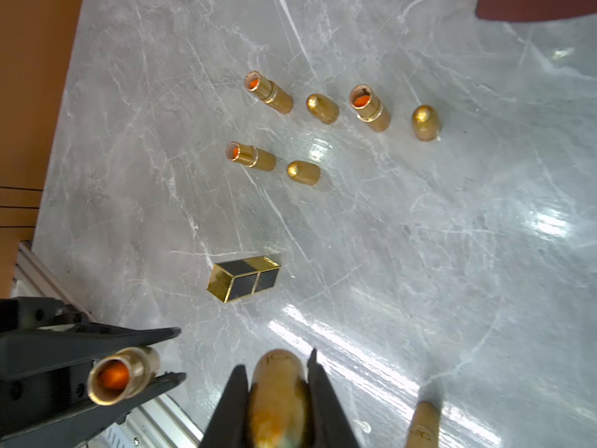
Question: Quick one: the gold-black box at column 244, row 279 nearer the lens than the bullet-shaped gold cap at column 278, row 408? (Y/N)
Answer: N

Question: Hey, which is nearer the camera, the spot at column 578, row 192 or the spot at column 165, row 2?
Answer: the spot at column 578, row 192

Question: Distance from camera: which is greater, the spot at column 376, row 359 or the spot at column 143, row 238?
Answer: the spot at column 143, row 238

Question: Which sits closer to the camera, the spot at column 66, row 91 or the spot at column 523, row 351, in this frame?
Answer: the spot at column 523, row 351

